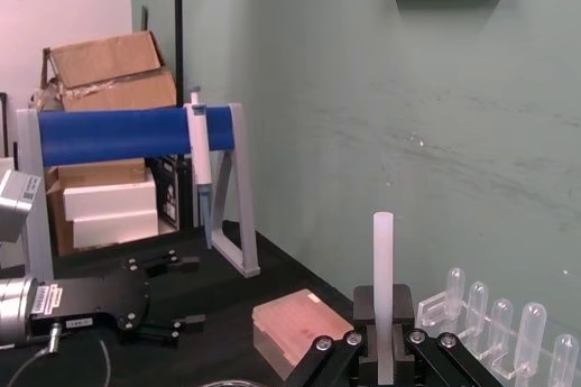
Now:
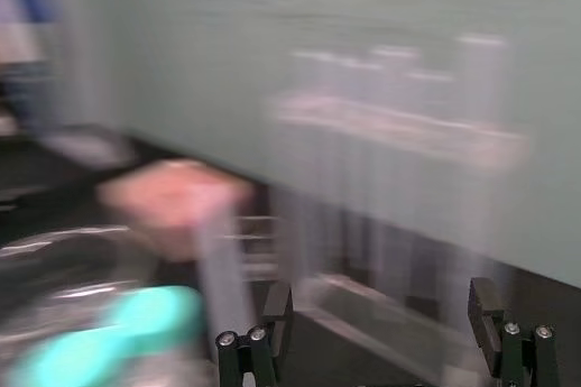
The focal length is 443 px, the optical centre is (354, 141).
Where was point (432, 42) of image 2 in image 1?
[552, 203]
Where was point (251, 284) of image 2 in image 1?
out of view
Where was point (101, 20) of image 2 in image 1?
[246, 117]
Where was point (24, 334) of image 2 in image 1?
out of view
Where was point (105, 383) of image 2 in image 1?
out of view
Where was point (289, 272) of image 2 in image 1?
out of view
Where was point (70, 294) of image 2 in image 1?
out of view
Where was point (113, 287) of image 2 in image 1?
out of view
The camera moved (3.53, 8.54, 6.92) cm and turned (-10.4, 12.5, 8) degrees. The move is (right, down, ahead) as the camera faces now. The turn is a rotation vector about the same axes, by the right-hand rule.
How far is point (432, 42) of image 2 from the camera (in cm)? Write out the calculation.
Same point in image 1: (552, 203)
Lens distortion: small
Corrected for the turn = (552, 203) rotated by (10.4, -12.5, -8) degrees = (445, 101)
Disparity in y = 101 - 42 = 59 px
Pixels from centre = 101 - 141 = -40 px
Depth = (focal length * move down - pixels from centre * move ahead) / disparity = (443 * 8.54 - (-40) * 6.92) / 59 = (3783.22 - (-276.8)) / 59 = 4060.02 / 59 = 68.8 cm
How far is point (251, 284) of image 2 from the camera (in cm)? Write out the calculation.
Same point in image 1: out of view, so can't triangulate
Depth by eye ≈ 40.9 cm
